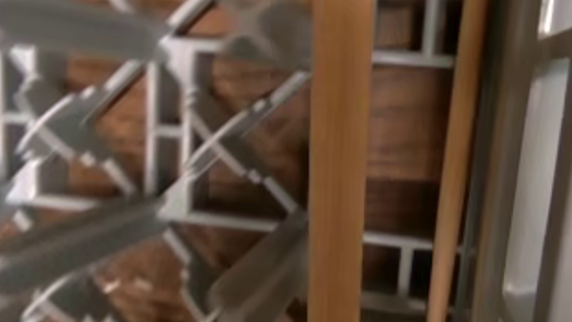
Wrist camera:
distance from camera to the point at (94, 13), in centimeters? Approx. 16 cm
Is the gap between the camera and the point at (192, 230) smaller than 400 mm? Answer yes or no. Yes
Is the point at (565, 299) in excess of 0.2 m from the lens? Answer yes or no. No
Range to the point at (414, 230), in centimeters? Approx. 18 cm
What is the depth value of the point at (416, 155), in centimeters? Approx. 18 cm
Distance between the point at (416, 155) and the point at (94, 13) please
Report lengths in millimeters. Approx. 97 mm
